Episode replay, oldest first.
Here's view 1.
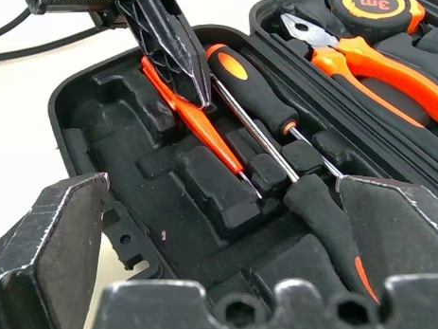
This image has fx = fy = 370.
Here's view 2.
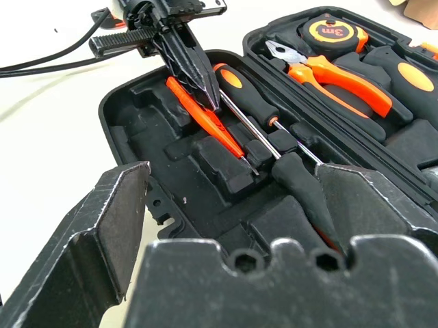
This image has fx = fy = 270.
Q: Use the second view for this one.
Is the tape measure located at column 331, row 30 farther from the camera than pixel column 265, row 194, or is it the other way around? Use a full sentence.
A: Given the tape measure located at column 331, row 30 and pixel column 265, row 194, the farther one from the lens is the tape measure located at column 331, row 30.
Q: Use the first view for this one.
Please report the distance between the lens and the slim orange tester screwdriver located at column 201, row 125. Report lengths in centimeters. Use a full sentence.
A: The slim orange tester screwdriver located at column 201, row 125 has a depth from the camera of 21.2 centimeters.
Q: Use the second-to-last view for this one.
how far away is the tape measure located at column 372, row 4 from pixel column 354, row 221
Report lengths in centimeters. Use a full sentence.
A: Pixel column 354, row 221 and the tape measure located at column 372, row 4 are 24.2 centimeters apart.
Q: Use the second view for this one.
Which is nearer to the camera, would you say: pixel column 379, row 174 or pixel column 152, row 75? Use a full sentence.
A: Weighing pixel column 379, row 174 against pixel column 152, row 75 for camera distance, the nearer is pixel column 379, row 174.
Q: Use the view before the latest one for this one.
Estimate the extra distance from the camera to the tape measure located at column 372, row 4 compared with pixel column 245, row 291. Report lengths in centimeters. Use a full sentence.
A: Subtracting the depth of pixel column 245, row 291 from that of the tape measure located at column 372, row 4 gives 12.1 centimeters.
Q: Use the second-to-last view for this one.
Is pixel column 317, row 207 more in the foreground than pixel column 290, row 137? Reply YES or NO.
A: YES
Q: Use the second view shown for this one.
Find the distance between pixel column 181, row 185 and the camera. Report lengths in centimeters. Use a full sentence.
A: The z-distance from the camera to pixel column 181, row 185 is 20.1 centimeters.
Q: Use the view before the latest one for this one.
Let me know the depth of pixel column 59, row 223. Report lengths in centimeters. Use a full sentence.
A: Seen from the camera, pixel column 59, row 223 lies at a depth of 6.7 centimeters.
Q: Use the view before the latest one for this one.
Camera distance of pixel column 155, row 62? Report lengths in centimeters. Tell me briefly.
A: The depth of pixel column 155, row 62 is 21.6 centimeters.
